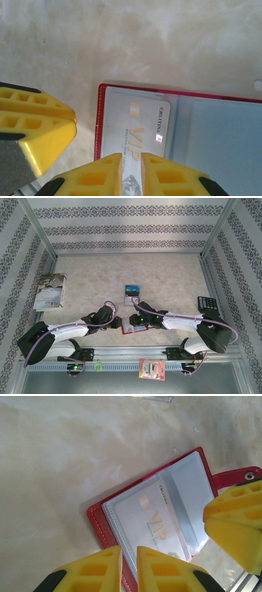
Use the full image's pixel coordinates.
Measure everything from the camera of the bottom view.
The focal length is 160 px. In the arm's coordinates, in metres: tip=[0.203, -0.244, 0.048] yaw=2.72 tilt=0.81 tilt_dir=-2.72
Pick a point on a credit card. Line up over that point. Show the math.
Credit card: pixel (151, 518)
Spot straight below the gripper: (105, 545)
Gap right in the picture ≈ 0.037 m
Gap up in the picture ≈ 0.020 m
Picture right, in the arm's axes = (cos(yaw), sin(yaw)) = (cos(2.72), sin(2.72)) = (-0.912, 0.409)
Picture up, in the arm's axes = (-sin(yaw), cos(yaw)) = (-0.409, -0.912)
Move = gap right × picture right + gap up × picture up = 0.037 × (-0.912, 0.409) + 0.020 × (-0.409, -0.912) = (-0.042, -0.003) m
New position = tip + move = (0.203, -0.244) + (-0.042, -0.003) = (0.161, -0.247) m
Length of the move = √((-0.042)² + (-0.003)²) = 0.042 m
Lined up to begin with (within 0.02 m)? 0.042 ≥ 0.02, so no
